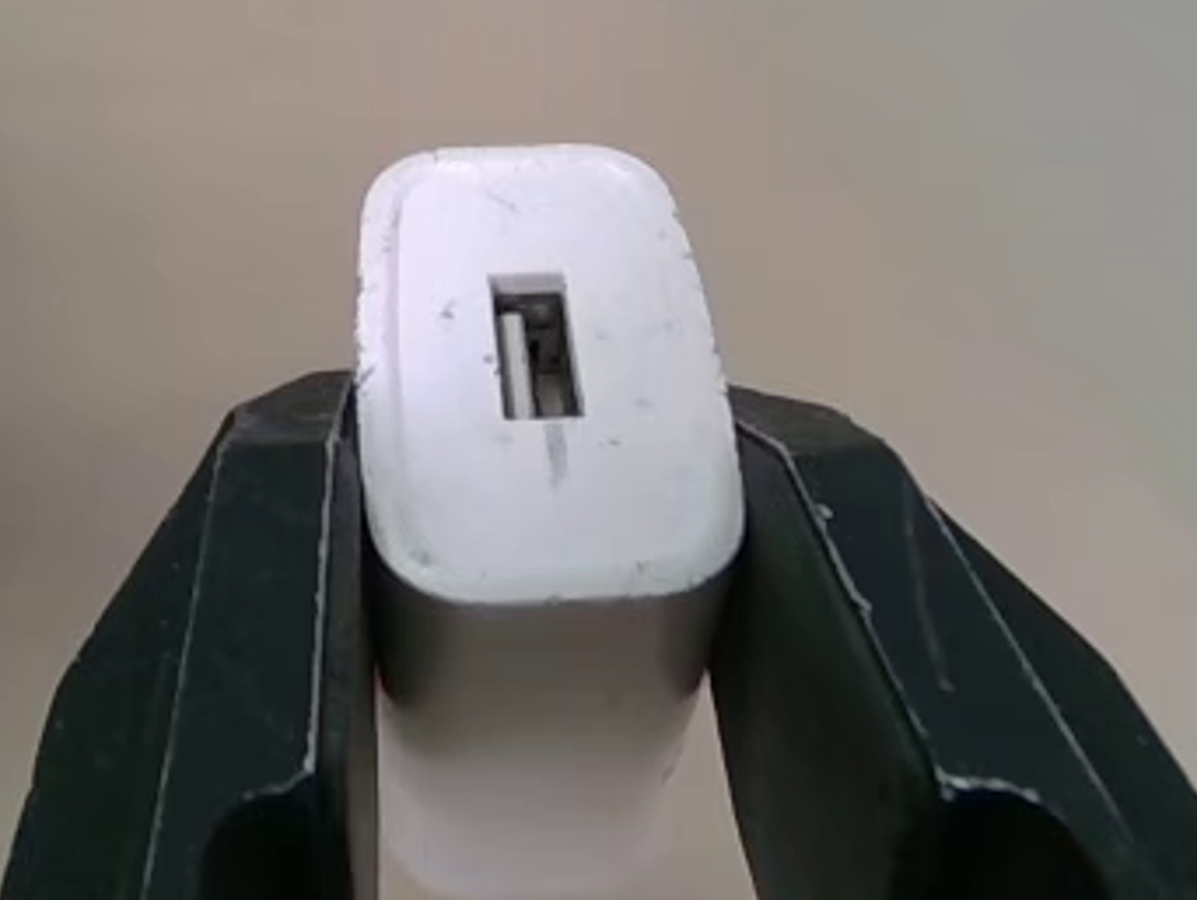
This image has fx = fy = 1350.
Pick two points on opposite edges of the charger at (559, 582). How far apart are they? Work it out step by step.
Physical size ≈ 5.5 cm
Edge pixels: (525, 149), (584, 885)
Apparent size = √((584 - 525)² + (885 - 149)²) = 738 px
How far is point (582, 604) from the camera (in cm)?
7.4
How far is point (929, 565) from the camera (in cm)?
6.8
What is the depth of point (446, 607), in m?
0.074
